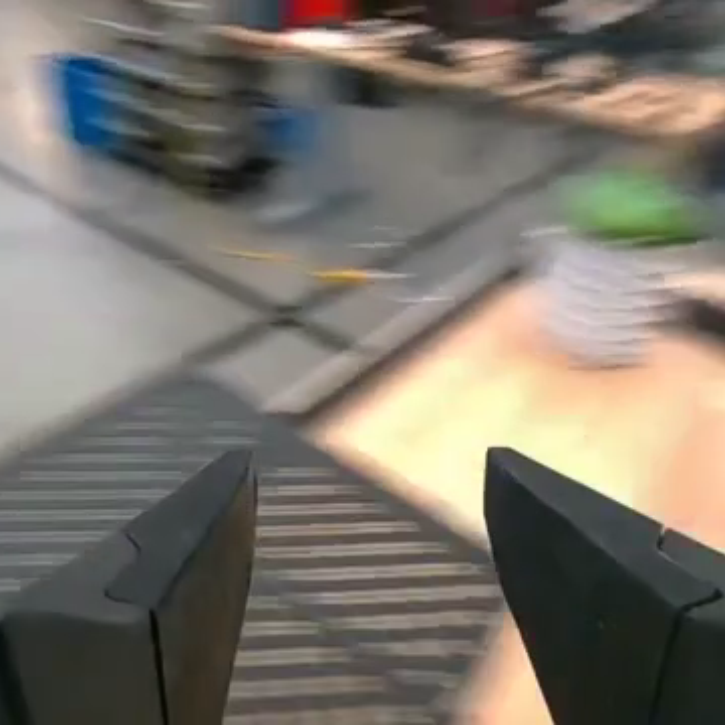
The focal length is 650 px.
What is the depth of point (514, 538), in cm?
9.1
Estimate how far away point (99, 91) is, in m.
3.338
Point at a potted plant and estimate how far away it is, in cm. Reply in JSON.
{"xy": [629, 218], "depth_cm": 55.8}
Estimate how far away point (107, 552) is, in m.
0.071
